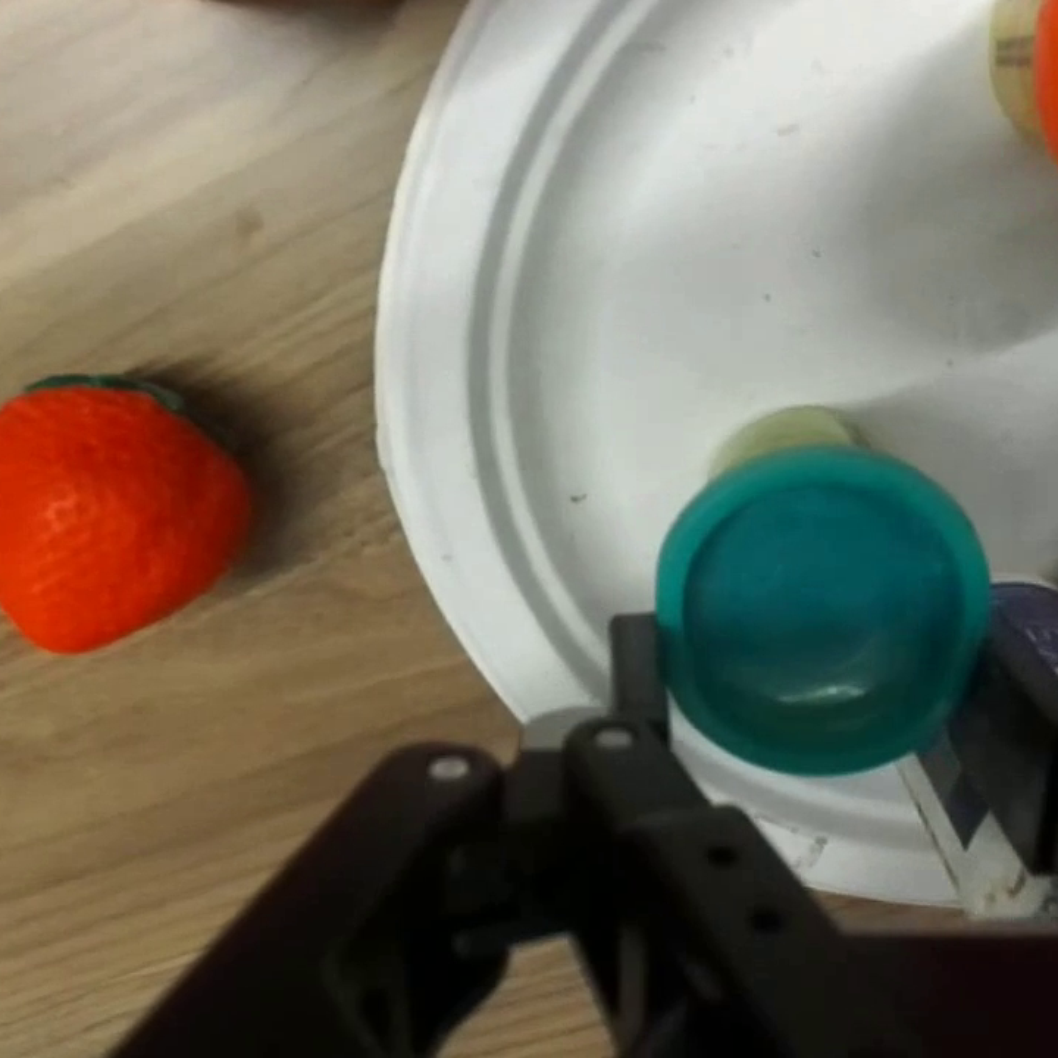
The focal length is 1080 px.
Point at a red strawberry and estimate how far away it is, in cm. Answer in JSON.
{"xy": [106, 507], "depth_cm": 17.7}
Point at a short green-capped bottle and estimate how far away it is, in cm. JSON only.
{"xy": [825, 612], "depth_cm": 16.0}
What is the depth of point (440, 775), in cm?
11.5
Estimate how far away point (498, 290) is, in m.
0.183
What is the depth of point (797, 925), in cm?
8.8
